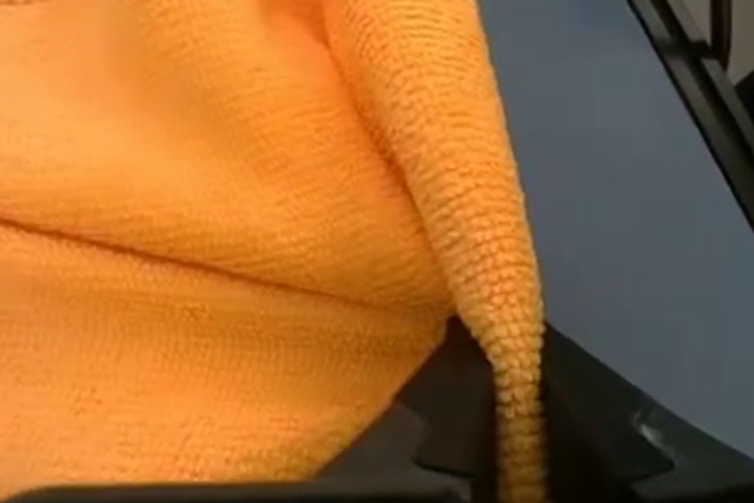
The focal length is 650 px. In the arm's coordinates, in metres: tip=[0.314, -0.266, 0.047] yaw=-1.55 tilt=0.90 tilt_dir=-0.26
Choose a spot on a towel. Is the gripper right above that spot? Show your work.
Towel: at (488, 343)
Going straight down, the gripper lands at: (433, 408)
Gap right in the picture ≈ -0.010 m, after correcting for the viewing angle (in raw pixels, the point is right of the landing spot)
Gap up in the picture ≈ -0.006 m, after correcting for the viewing angle (in raw pixels, the point is above the landing spot)
Picture right, in the arm's axes = (cos(yaw), sin(yaw)) = (cos(-1.55), sin(-1.55)) = (0.021, -1.000)
Picture up, in the arm's axes = (-sin(yaw), cos(yaw)) = (1.000, 0.021)
Move = gap right · picture right + gap up · picture up = -0.010 · (0.021, -1.000) + (-0.006) · (1.000, 0.021) = (-0.006, 0.010) m
New position = tip + move = (0.314, -0.266) + (-0.006, 0.010) = (0.308, -0.256) m
Distance to move = √((-0.006)² + 0.010²) = 0.012 m
Lined up (within 0.02 m)? 0.012 < 0.02, so yes
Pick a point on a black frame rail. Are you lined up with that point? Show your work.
Black frame rail: at (740, 133)
Going straight down, the gripper lands at: (433, 408)
Gap right in the picture ≈ 0.097 m
Gap up in the picture ≈ 0.090 m
Picture right, in the arm's axes = (cos(yaw), sin(yaw)) = (cos(-1.55), sin(-1.55)) = (0.021, -1.000)
Picture up, in the arm's axes = (-sin(yaw), cos(yaw)) = (1.000, 0.021)
Move = gap right · picture right + gap up · picture up = 0.097 · (0.021, -1.000) + 0.090 · (1.000, 0.021) = (0.092, -0.095) m
New position = tip + move = (0.314, -0.266) + (0.092, -0.095) = (0.406, -0.361) m
Distance to move = √(0.092² + (-0.095)²) = 0.132 m
Lined up (within 0.02 m)? 0.132 ≥ 0.02, so no
